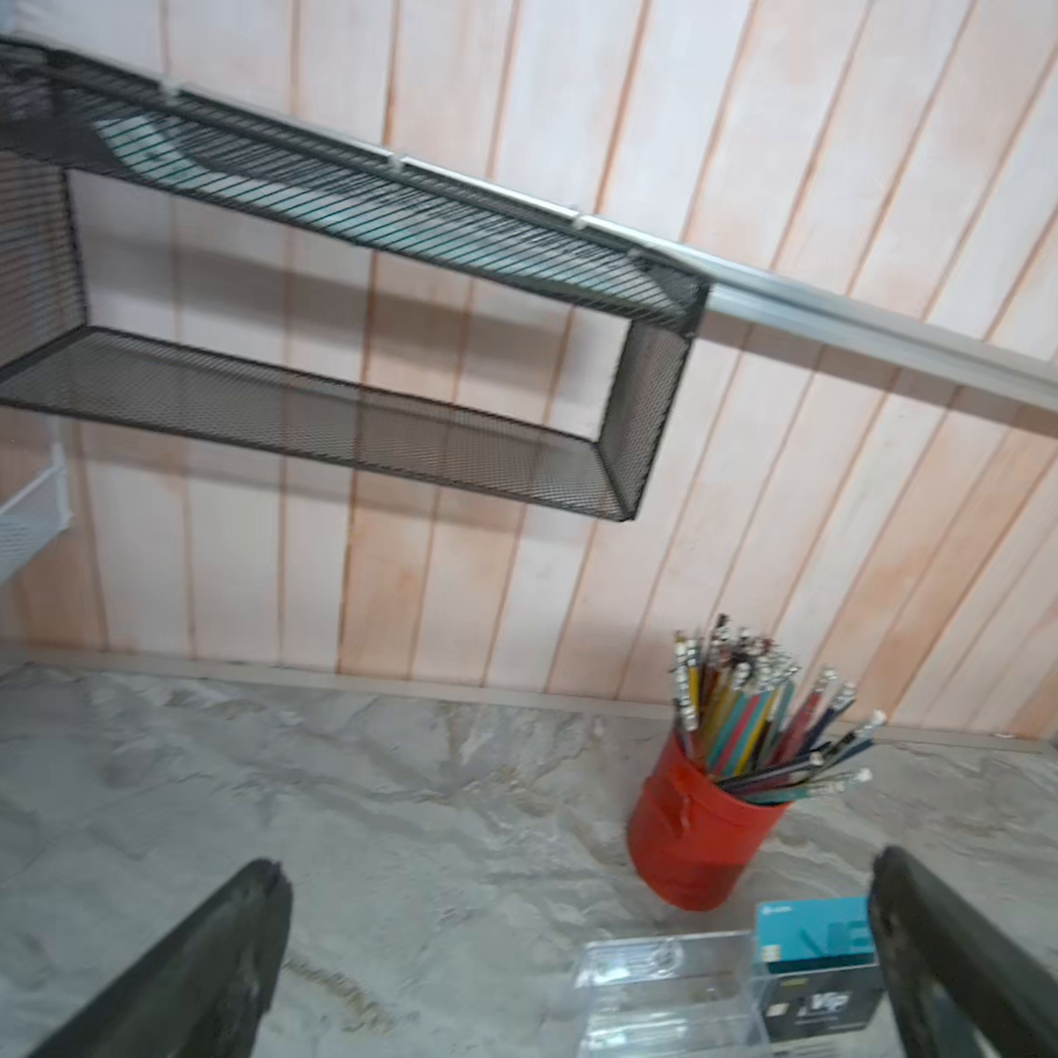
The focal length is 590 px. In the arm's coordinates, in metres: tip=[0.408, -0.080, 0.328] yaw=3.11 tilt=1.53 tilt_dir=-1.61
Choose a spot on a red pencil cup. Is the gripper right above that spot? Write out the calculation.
Red pencil cup: at (694, 831)
Where the gripper would land: below the picture
Error right in the picture ≈ 0.148 m
Error up in the picture ≈ 0.207 m
Picture right, in the arm's axes = (cos(yaw), sin(yaw)) = (cos(3.11), sin(3.11)) = (-1.000, 0.032)
Picture up, in the arm's axes = (-sin(yaw), cos(yaw)) = (-0.032, -1.000)
Move = error right × picture right + error up × picture up = 0.148 × (-1.000, 0.032) + 0.207 × (-0.032, -1.000) = (-0.155, -0.202) m
Goal = tip + move = (0.408, -0.080) + (-0.155, -0.202) = (0.253, -0.282) m
Length of the move = √((-0.155)² + (-0.202)²) = 0.255 m
Lined up (within 0.02 m)? 0.255 ≥ 0.02, so no
